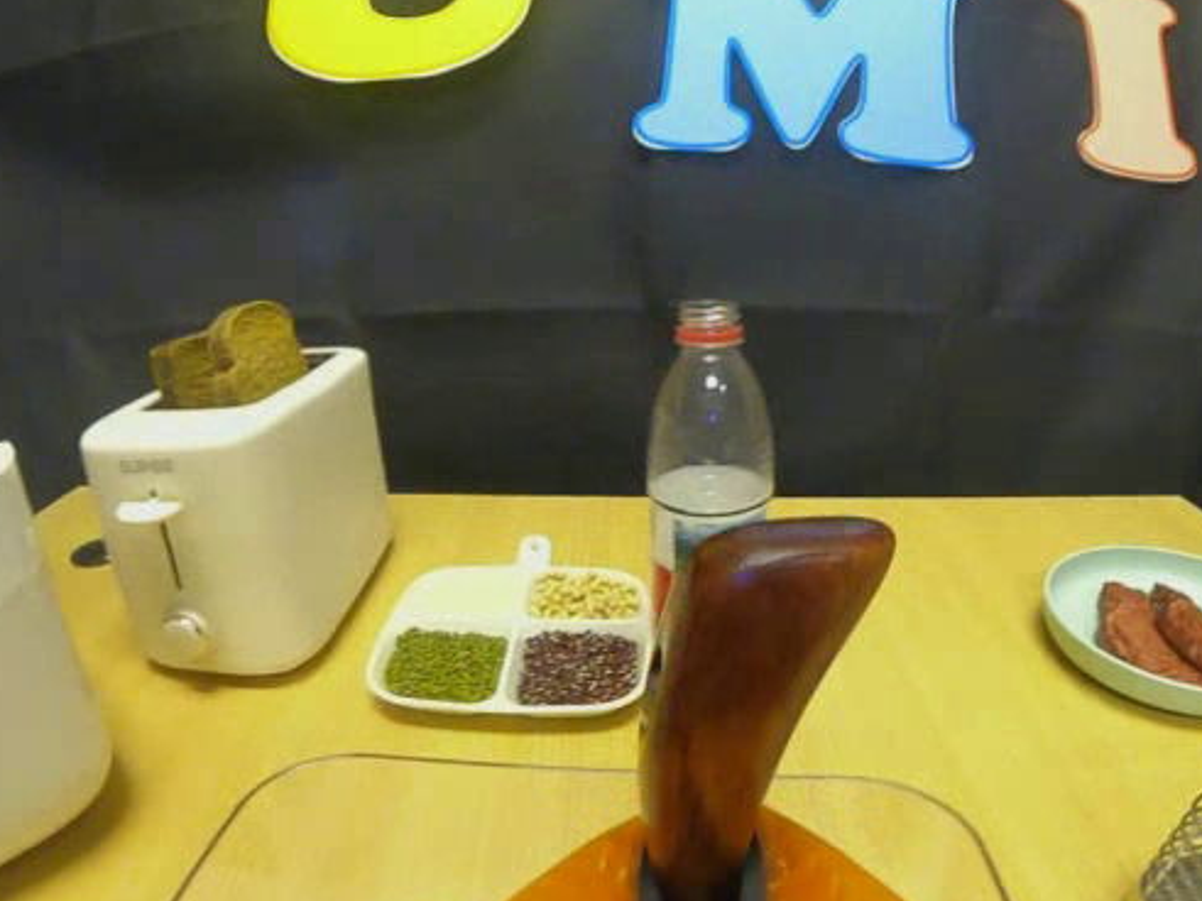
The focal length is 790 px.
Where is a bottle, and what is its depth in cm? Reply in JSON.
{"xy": [716, 429], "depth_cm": 37.4}
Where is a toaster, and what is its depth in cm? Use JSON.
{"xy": [248, 520], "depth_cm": 37.6}
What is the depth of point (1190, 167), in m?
0.73
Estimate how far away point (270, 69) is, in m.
0.64
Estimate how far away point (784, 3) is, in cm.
67.0
